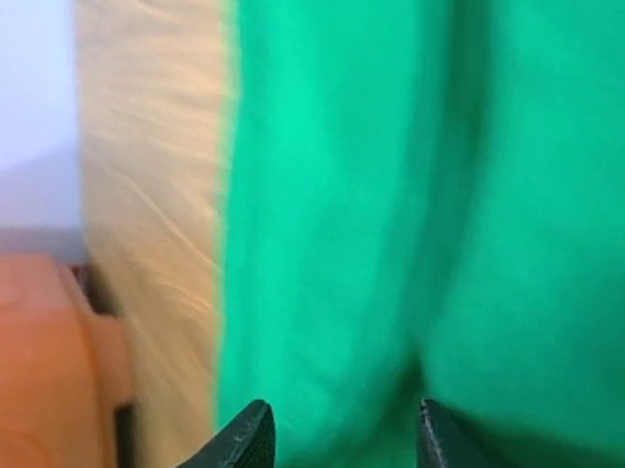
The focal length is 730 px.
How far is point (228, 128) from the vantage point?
0.966ft

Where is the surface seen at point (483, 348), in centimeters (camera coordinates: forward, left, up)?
(13.8, -3.3, -2.2)

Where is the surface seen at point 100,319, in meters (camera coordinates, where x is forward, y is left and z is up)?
(0.547, 0.156, -0.064)

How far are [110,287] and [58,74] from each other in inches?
8.83

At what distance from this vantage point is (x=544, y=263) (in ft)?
0.41

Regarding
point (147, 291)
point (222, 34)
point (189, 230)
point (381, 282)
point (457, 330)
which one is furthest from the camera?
point (147, 291)

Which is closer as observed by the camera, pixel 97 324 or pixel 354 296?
pixel 354 296

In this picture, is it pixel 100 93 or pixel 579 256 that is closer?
pixel 579 256

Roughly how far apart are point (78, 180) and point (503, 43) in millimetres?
637

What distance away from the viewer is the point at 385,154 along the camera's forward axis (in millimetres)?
165

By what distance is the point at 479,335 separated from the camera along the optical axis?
0.14m

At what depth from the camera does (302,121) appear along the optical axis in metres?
0.20

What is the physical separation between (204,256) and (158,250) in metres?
0.09

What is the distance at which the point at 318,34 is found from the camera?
0.19 m

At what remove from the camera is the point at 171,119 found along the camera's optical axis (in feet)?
1.25

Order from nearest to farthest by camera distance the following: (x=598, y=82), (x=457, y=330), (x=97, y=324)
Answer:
(x=598, y=82) < (x=457, y=330) < (x=97, y=324)

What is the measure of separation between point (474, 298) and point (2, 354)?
432 millimetres

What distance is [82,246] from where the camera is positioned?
0.69 m

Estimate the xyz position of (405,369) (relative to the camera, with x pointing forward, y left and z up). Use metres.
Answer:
(0.163, -0.021, -0.031)

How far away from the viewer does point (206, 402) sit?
0.36 metres

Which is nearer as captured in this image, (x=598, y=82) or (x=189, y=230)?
(x=598, y=82)

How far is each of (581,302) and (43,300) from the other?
0.50 metres

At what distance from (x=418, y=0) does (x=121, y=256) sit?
409mm
